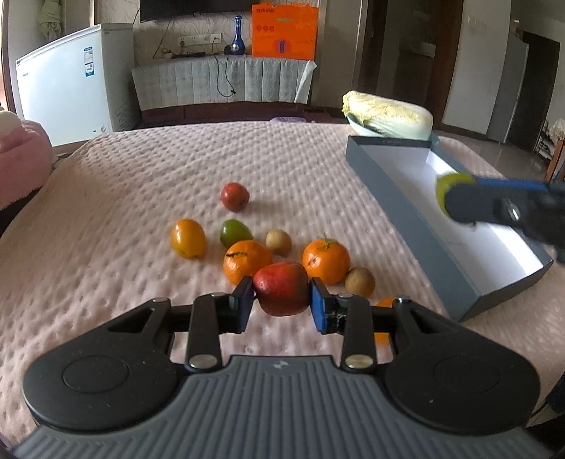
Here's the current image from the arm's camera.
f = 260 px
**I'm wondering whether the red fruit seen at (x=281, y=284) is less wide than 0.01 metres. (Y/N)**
N

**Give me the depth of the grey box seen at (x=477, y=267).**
0.235 metres

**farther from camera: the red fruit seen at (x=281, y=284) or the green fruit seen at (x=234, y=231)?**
The green fruit

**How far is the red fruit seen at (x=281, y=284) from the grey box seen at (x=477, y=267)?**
0.243 metres

